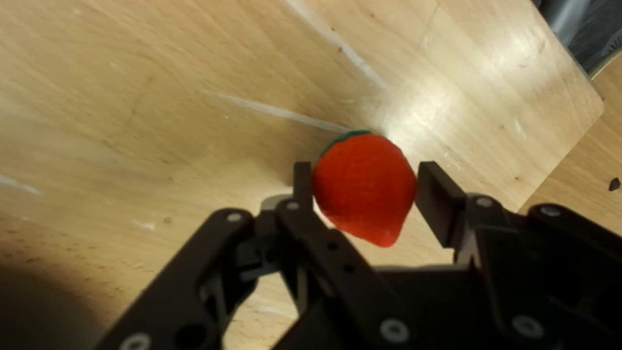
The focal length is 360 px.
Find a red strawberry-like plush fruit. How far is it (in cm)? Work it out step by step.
Position in the image: (363, 174)
Edge pixels: (317, 164), (411, 204)
Span in the image = √((411 - 317)² + (204 - 164)²) = 102 px
Physical span ≈ 4.3 cm
Depth = focal length × physical span / span in the image = 360 × 4.3 / 102 = 15.2 cm
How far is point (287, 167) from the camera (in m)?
0.176
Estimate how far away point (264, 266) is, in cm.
11.7
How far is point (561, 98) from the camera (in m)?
0.207
